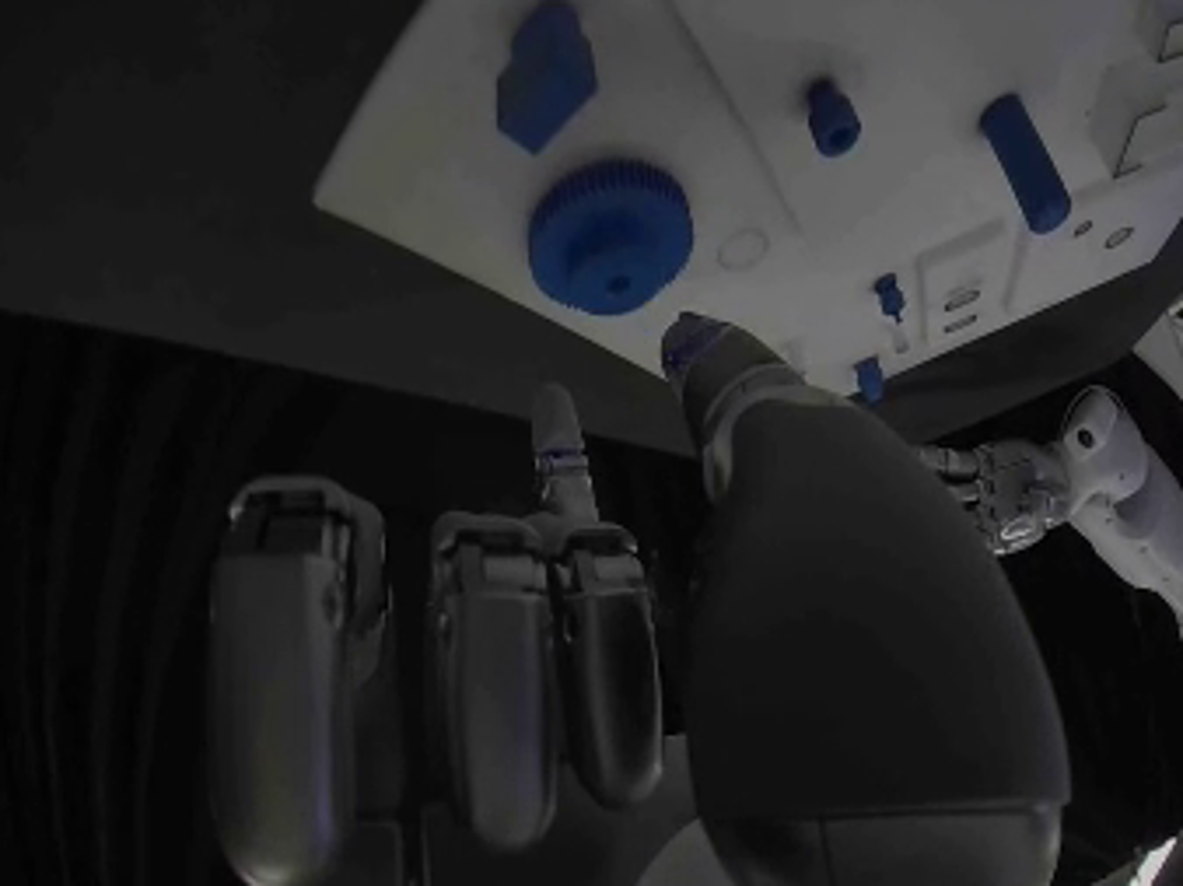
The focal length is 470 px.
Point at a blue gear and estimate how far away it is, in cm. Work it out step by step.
Pixel: (610, 229)
Edge pixels: (548, 296), (669, 175)
Size in the image = √((669 - 548)² + (296 - 175)²) = 171 px
Real size ≈ 5.8 cm
Depth = focal length · real size / size in the image = 470 · 5.8 / 171 = 15.9 cm
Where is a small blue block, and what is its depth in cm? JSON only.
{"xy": [547, 75], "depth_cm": 8.6}
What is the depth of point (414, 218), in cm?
14.2
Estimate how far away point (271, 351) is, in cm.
18.0
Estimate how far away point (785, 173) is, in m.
0.14
